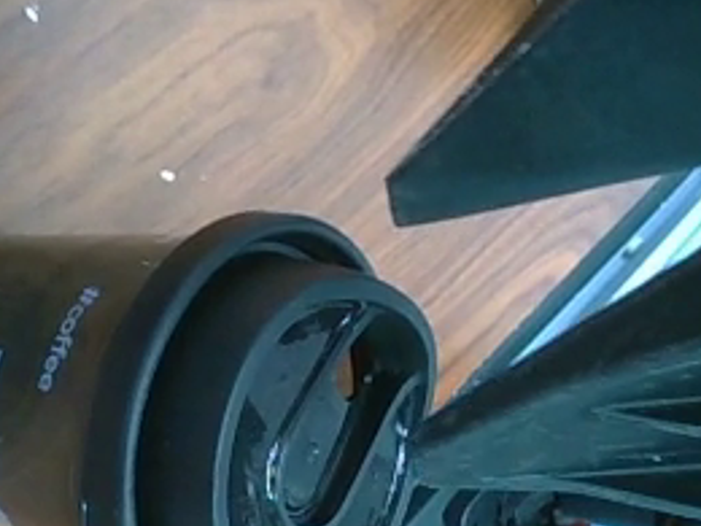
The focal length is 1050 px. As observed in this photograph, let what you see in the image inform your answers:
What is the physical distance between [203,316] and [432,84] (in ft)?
0.85

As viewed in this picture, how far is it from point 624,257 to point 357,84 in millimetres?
280

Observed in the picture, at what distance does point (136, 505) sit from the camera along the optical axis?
0.18 metres

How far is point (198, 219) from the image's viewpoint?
327mm

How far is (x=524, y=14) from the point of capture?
0.48 meters

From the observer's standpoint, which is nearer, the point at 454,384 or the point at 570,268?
the point at 454,384

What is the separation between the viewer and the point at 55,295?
0.20 meters

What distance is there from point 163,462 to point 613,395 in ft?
0.24

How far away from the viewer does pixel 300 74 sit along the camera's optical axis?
0.36 metres

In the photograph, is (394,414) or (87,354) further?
(394,414)

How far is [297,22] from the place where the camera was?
355mm

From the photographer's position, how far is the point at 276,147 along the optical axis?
355mm

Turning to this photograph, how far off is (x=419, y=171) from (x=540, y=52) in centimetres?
3.5

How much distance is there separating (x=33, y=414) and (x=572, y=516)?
15.63 inches

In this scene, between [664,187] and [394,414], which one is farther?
[664,187]

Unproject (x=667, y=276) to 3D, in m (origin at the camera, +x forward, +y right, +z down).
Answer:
(0.159, 0.044, 0.003)

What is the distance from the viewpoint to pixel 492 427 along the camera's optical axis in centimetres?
17.7

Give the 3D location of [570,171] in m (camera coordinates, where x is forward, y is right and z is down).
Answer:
(0.217, 0.042, -0.017)

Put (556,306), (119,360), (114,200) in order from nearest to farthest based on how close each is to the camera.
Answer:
(119,360)
(114,200)
(556,306)

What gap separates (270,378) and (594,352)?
0.182ft

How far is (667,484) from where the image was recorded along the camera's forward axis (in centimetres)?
18.2

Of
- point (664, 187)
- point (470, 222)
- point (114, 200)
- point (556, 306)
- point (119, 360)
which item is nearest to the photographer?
point (119, 360)

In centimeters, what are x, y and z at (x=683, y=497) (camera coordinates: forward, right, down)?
(18.1, 5.5, 3.9)
